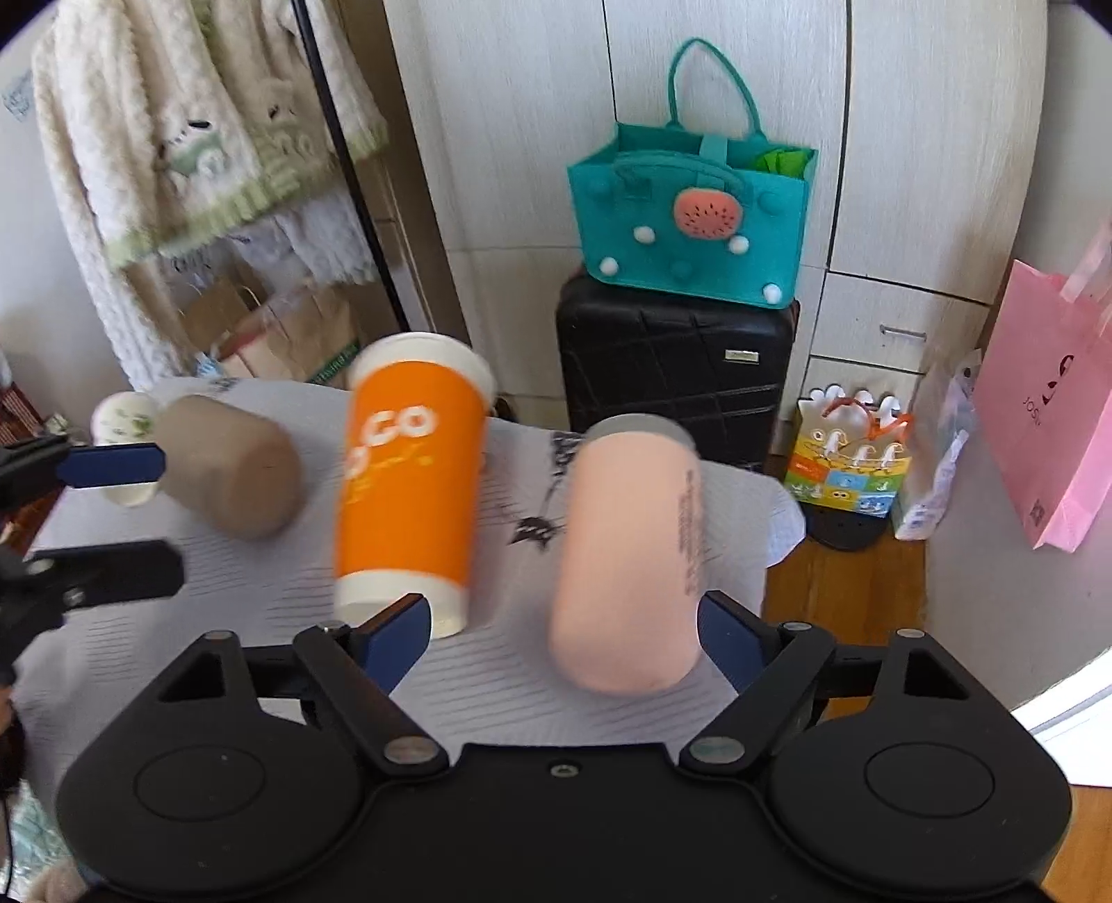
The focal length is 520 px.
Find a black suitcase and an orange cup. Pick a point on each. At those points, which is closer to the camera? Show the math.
Black suitcase: at (704, 365), depth ≈ 70.8 cm
Orange cup: at (422, 393), depth ≈ 23.5 cm
Compare the depths: 23.5 < 70.8
Answer: orange cup
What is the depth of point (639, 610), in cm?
17.8
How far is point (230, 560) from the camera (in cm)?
27.8
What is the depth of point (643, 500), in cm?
20.4
